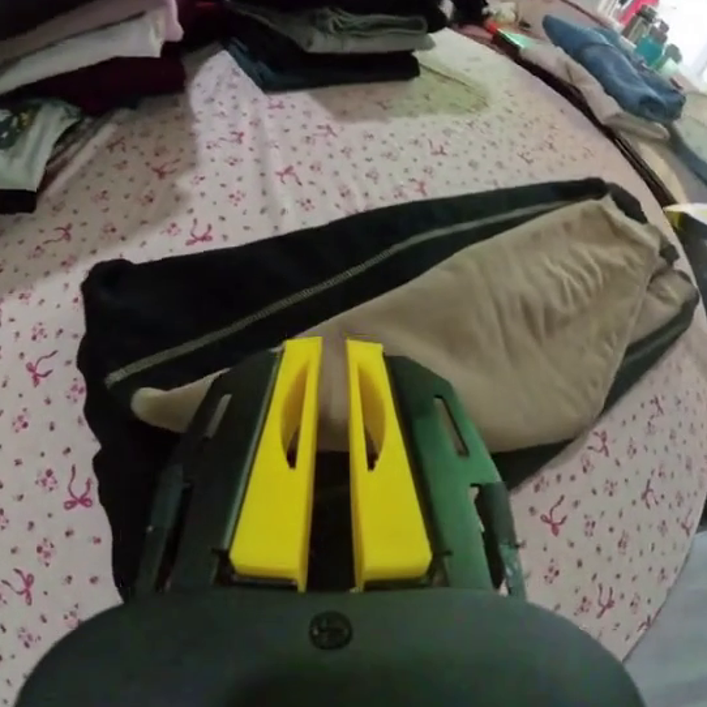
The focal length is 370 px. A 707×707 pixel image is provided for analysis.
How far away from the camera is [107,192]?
34.2 centimetres

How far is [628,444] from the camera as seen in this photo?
0.348 m

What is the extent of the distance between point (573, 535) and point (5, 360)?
22.54 inches

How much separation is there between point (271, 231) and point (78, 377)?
9.28 inches

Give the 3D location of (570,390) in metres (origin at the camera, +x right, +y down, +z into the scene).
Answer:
(0.202, 0.035, 0.306)

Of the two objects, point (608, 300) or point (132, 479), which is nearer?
point (132, 479)

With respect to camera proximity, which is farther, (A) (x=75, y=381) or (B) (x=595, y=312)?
(B) (x=595, y=312)

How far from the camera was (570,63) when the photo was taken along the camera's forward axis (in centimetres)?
64.3

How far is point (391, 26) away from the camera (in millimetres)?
460

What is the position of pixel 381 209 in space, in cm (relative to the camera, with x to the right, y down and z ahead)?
(3.0, -14.7, 35.5)

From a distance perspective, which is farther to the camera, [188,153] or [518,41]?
[518,41]

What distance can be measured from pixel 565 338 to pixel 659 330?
20.7 centimetres

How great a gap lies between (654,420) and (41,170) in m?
0.770

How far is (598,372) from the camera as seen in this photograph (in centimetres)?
31.9

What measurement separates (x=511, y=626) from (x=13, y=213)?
20.00 inches

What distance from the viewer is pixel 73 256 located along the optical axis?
30.4 centimetres

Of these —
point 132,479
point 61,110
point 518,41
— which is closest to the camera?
point 132,479

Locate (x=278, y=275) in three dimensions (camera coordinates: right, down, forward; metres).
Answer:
(-0.065, -0.068, 0.309)

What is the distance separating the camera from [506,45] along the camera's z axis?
30.41 inches

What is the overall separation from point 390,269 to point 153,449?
0.249m

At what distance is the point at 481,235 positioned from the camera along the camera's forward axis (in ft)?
1.214

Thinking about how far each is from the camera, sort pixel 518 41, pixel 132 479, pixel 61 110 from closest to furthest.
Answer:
pixel 132 479
pixel 61 110
pixel 518 41

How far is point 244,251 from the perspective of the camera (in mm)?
316
